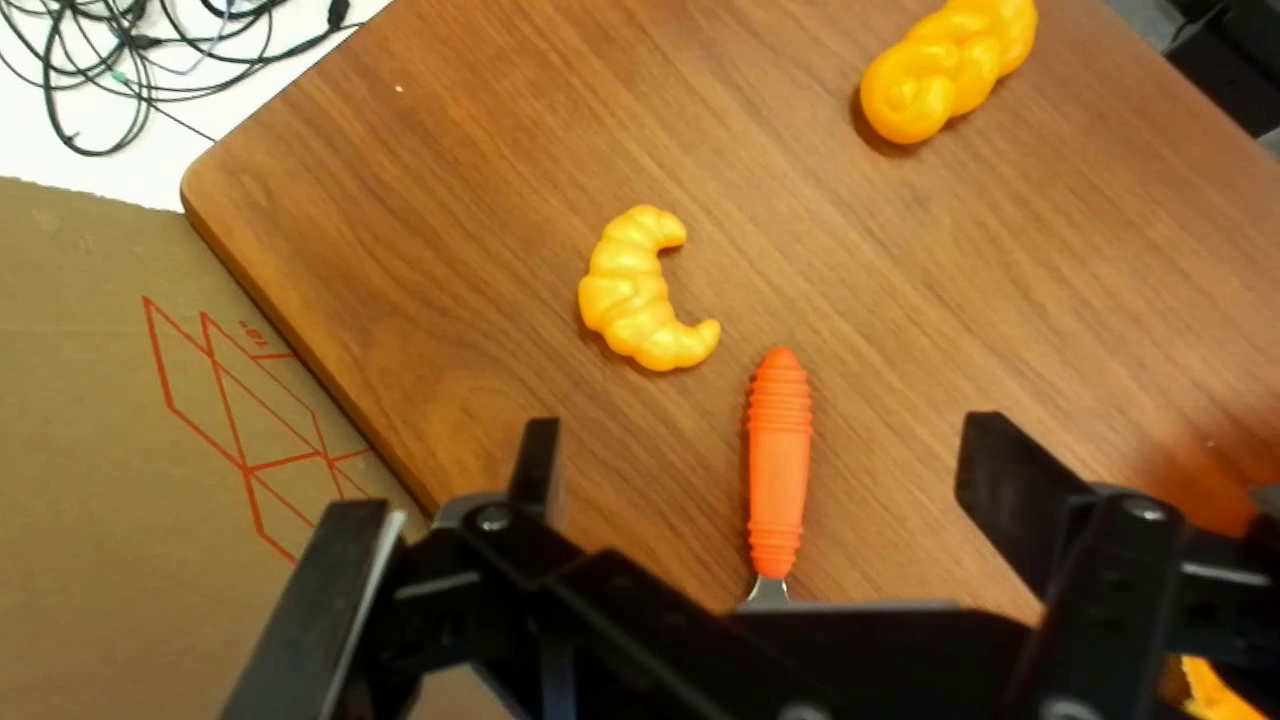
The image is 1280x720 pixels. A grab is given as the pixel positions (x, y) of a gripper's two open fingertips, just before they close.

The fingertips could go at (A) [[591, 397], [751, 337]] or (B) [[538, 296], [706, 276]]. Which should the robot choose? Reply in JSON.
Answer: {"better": "B", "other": "slips"}

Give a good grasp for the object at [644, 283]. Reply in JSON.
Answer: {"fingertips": [[556, 324], [691, 280]]}

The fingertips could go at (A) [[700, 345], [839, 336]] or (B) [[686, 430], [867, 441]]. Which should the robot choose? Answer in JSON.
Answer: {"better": "B", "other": "slips"}

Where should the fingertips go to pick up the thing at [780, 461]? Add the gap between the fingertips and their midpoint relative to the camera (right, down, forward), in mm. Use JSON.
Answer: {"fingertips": [[719, 460], [834, 463]], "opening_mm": 44, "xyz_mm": [53, 39, 281]}

